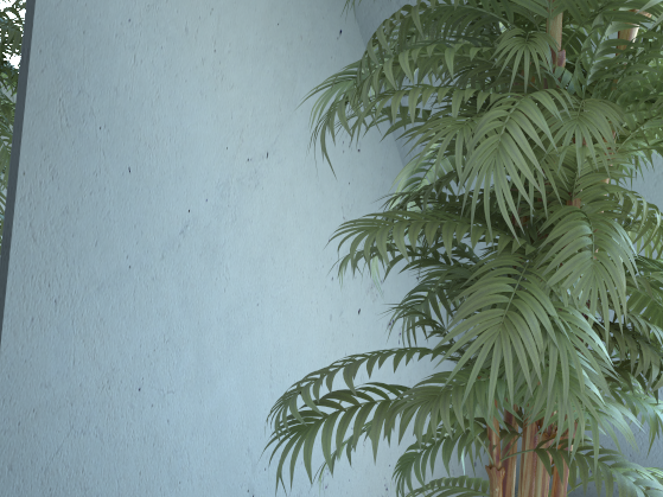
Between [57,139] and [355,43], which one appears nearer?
[57,139]

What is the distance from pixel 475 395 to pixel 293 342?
4.25 feet

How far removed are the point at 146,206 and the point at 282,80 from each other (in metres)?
0.56

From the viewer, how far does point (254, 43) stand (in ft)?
8.92

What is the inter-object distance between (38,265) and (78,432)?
0.40 meters

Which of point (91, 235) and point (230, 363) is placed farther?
point (230, 363)

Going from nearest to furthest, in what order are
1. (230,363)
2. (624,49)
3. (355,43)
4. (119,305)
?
(624,49), (119,305), (230,363), (355,43)

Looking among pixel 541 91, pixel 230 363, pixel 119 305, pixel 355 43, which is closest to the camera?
pixel 541 91

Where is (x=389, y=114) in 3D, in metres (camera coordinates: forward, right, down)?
(1.71, 0.09, -0.22)

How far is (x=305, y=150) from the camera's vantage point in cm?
292

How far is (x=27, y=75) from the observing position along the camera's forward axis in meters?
2.22

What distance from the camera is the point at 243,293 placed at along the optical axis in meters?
2.79

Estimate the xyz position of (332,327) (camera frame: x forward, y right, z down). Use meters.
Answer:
(3.10, 0.01, 0.23)

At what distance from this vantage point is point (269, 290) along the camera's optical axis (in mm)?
2868

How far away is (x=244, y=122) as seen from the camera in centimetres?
273

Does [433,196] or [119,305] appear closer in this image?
[433,196]

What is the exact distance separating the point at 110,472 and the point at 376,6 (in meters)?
1.43

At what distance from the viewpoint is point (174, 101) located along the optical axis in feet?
8.32

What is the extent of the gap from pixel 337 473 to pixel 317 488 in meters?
0.09

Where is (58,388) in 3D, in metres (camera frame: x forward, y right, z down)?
(2.37, -0.59, 0.30)

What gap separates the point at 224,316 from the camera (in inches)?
108

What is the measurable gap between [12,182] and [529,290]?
1210 mm

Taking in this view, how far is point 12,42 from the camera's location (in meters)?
2.20
